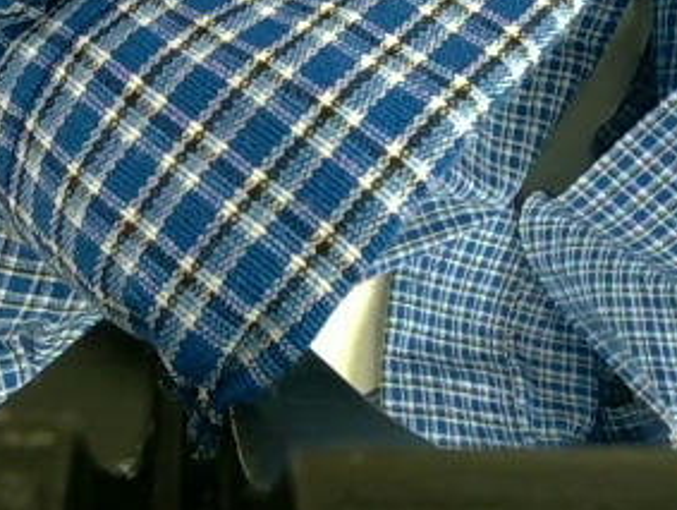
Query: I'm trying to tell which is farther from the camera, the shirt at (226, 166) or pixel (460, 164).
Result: Pixel (460, 164) is farther.
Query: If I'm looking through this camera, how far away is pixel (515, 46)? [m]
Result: About 0.103 meters.
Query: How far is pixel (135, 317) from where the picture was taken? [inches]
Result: The depth is 3.7 inches.
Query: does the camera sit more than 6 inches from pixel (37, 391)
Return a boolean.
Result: false
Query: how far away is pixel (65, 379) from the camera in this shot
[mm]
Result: That's 89 millimeters.
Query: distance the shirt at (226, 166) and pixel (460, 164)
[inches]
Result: About 8.1 inches apart.
